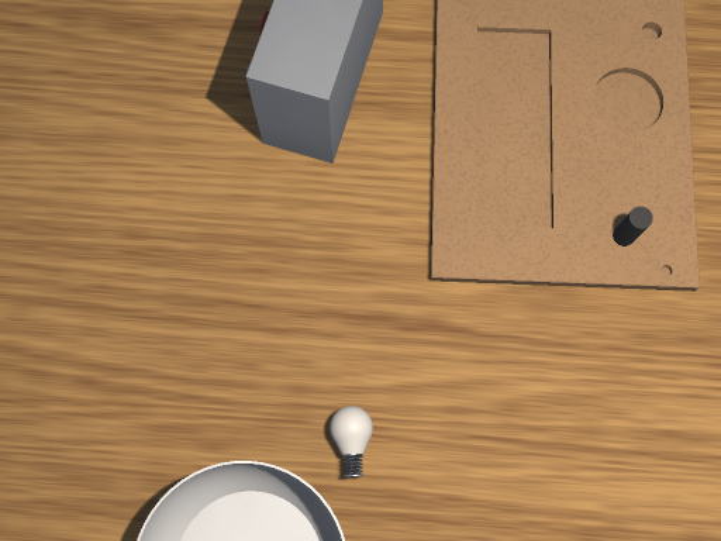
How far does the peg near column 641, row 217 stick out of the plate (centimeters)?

3.5

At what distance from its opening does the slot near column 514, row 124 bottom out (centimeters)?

0.5

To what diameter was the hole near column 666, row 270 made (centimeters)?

0.6

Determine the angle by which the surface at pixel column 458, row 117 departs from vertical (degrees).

90

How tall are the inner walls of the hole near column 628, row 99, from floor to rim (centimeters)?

0.7

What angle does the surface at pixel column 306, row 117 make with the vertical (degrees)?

0

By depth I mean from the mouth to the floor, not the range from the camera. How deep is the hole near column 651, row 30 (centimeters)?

0.8

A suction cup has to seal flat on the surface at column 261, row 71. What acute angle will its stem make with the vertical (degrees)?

0

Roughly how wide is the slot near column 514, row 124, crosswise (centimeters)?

4.6

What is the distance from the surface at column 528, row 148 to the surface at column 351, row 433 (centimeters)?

20.3

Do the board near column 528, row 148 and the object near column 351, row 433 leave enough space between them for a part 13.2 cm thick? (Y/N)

N

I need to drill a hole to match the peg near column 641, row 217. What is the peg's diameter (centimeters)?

1.3

